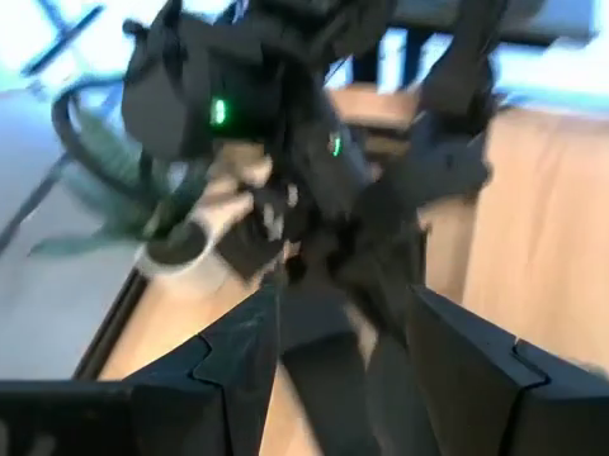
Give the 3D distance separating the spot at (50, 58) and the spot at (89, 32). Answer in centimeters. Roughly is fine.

about 39 centimeters

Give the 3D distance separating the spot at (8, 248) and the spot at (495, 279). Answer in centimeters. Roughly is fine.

about 199 centimeters

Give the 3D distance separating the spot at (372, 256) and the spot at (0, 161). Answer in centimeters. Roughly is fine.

about 242 centimeters

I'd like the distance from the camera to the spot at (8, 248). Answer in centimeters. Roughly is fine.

about 173 centimeters

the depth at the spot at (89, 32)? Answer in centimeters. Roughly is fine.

about 285 centimeters

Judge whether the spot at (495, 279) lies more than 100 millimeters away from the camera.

yes

